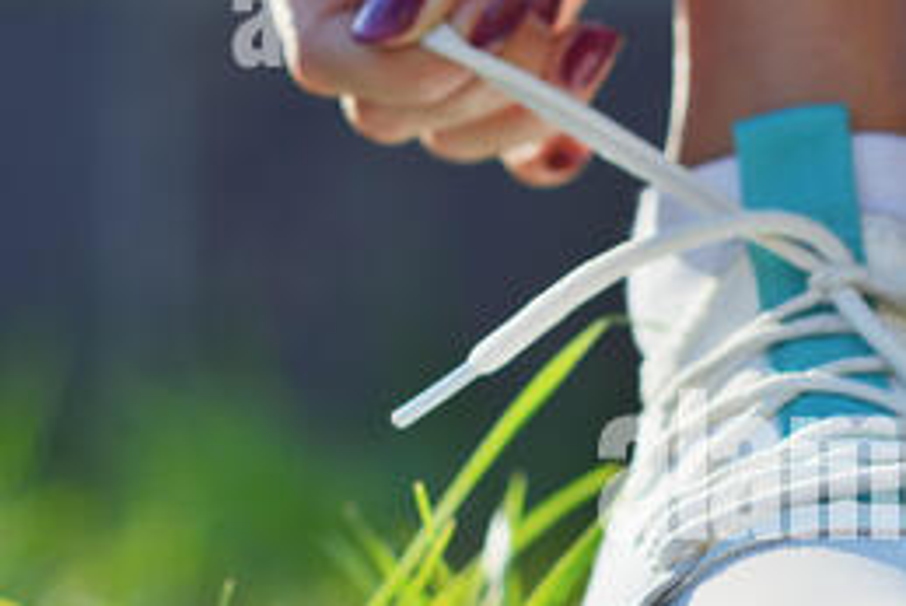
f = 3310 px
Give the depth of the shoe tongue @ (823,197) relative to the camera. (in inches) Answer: 27.1 in
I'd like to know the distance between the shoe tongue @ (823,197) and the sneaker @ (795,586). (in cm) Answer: 13.0 cm
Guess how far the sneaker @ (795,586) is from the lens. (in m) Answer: 0.586 m
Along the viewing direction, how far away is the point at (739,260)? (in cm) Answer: 68.9 cm
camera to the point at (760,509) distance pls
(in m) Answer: 0.615 m
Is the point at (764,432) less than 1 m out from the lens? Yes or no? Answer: yes
